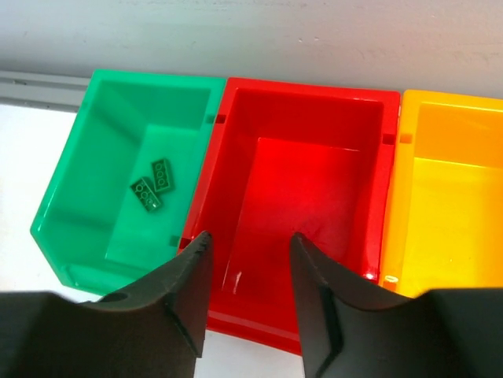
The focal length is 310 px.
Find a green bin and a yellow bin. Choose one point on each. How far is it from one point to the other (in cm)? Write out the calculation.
Green bin: pixel (103, 134), depth ≈ 26.4 cm
Yellow bin: pixel (448, 181), depth ≈ 24.5 cm
Difference across the image ≈ 28.8 cm
Depth difference = 26.4 - 24.5 = 1.9 cm
Straight-line distance = √(difference across the image² + depth difference²) = √(28.8² + 1.9²) = 28.9 cm
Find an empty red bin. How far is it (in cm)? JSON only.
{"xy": [314, 150], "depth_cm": 27.6}
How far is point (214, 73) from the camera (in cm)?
35.3
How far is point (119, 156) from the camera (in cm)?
28.8
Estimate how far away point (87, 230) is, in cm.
26.6
